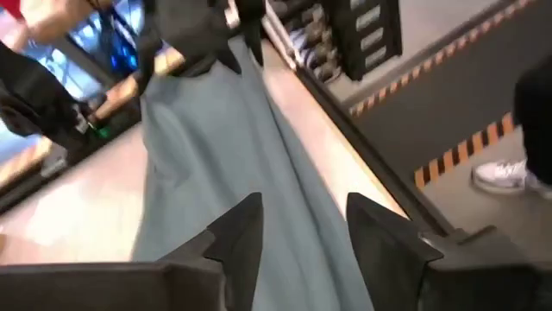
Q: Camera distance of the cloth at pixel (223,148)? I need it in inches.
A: 14.3 in.
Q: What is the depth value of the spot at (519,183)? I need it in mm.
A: About 885 mm.
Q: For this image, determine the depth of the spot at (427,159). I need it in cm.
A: I'd estimate 113.6 cm.
